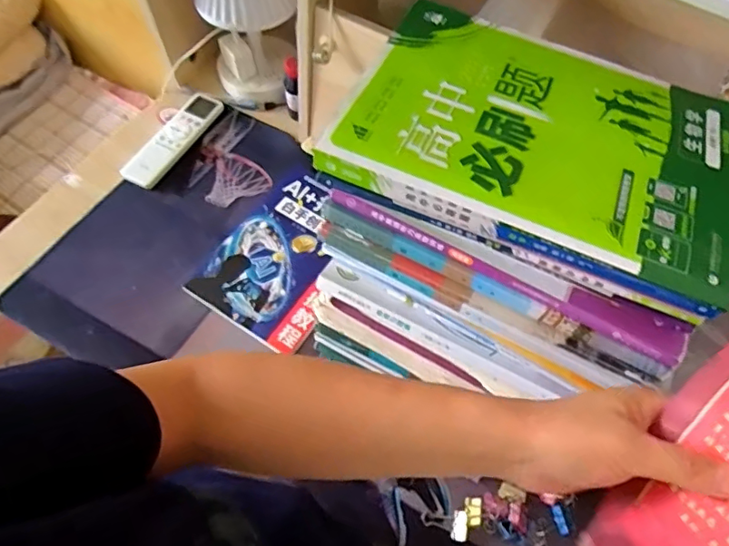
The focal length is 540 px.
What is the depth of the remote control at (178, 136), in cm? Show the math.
Opposite edges: (213, 98), (132, 183)
Real size across the view ≈ 16.5 cm
Size in the image = √((213 − 132)² + (183 − 98)²) = 117 px
Depth = focal length × real size ÷ size in the image = 540 × 16.5 ÷ 117 = 76.2 cm
